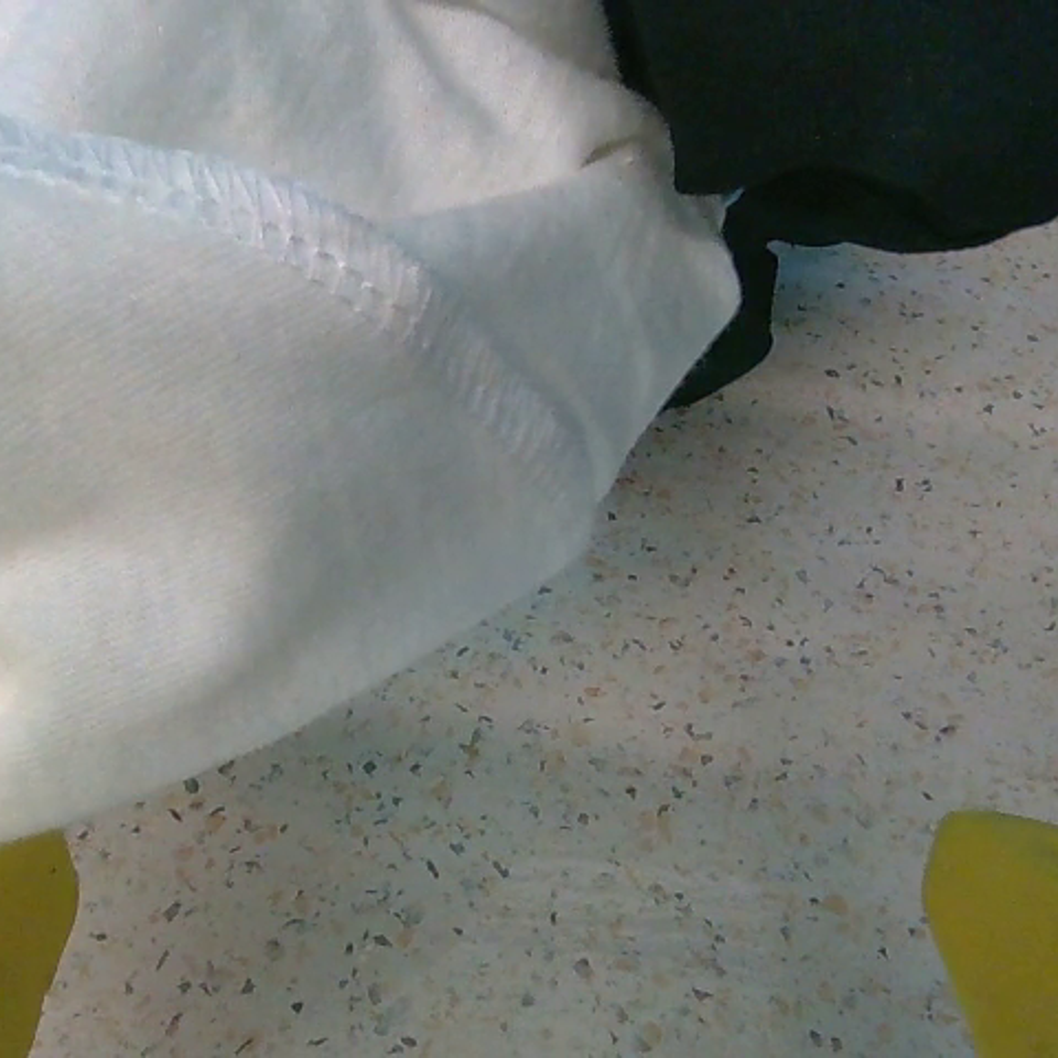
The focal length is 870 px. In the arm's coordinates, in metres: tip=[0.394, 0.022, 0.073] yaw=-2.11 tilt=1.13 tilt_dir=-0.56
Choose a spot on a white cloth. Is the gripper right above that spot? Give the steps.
White cloth: pixel (173, 441)
Where the gripper would land: (477, 979)
Offset right in the image ≈ -0.028 m
Offset up in the image ≈ 0.020 m
Image right, in the arm's axes = (cos(yaw), sin(yaw)) = (cos(-2.11), sin(-2.11)) = (-0.513, -0.858)
Image up, in the arm's axes = (-sin(yaw), cos(yaw)) = (0.858, -0.513)
Move = offset right × image right + offset up × image up = -0.028 × (-0.513, -0.858) + 0.020 × (0.858, -0.513) = (0.032, 0.014) m
Target = tip + move = (0.394, 0.022) + (0.032, 0.014) = (0.426, 0.036) m
Distance to move = √(0.032² + 0.014²) = 0.035 m
Lined up (within 0.02 m)? 0.035 ≥ 0.02, so no
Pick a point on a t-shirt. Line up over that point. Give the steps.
T-shirt: pixel (900, 111)
Where the gripper would land: (477, 979)
Offset right in the image ≈ 0.039 m
Offset up in the image ≈ 0.058 m
Image right, in the arm's axes = (cos(yaw), sin(yaw)) = (cos(-2.11), sin(-2.11)) = (-0.513, -0.858)
Image up, in the arm's axes = (-sin(yaw), cos(yaw)) = (0.858, -0.513)
Move = offset right × image right + offset up × image up = 0.039 × (-0.513, -0.858) + 0.058 × (0.858, -0.513) = (0.030, -0.063) m
Target = tip + move = (0.394, 0.022) + (0.030, -0.063) = (0.424, -0.041) m
Distance to move = √(0.030² + (-0.063)²) = 0.070 m
Lined up before moving (within 0.02 m)? 0.070 ≥ 0.02, so no
